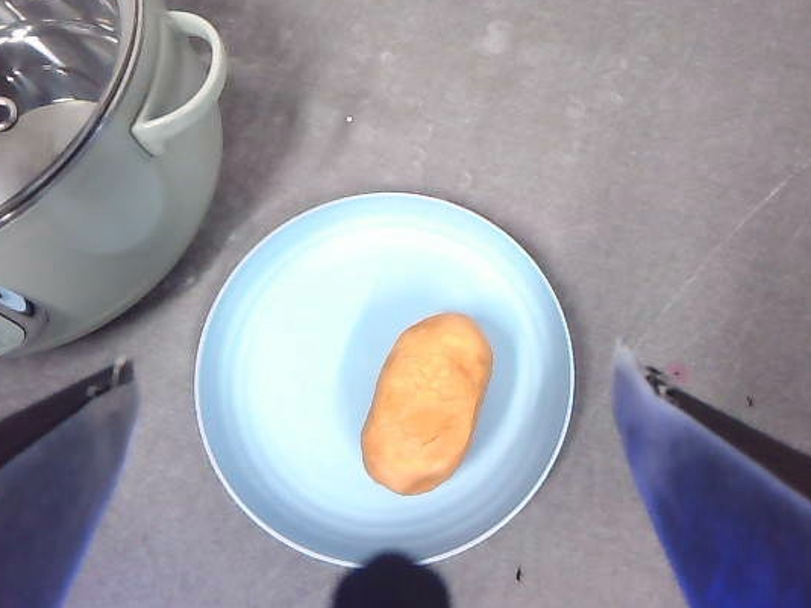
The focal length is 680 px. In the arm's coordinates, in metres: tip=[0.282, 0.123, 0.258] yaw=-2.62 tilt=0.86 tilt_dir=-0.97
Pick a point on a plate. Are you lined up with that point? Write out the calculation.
Plate: at (293, 338)
Spot straight below the gripper: (417, 518)
Error right in the image ~ -0.069 m
Error up in the image ~ 0.094 m
Image right, in the arm's axes = (cos(yaw), sin(yaw)) = (cos(-2.62), sin(-2.62)) = (-0.867, -0.498)
Image up, in the arm's axes = (-sin(yaw), cos(yaw)) = (0.498, -0.867)
Move = error right * image right + error up * image up = -0.069 * (-0.867, -0.498) + 0.094 * (0.498, -0.867) = (0.107, -0.047) m
Target = tip + move = (0.282, 0.123) + (0.107, -0.047) = (0.389, 0.076) m
Distance to move = sqrt(0.107**2 + (-0.047)**2) = 0.117 m
Lined up (within 0.02 m)? 0.117 >= 0.02, so no
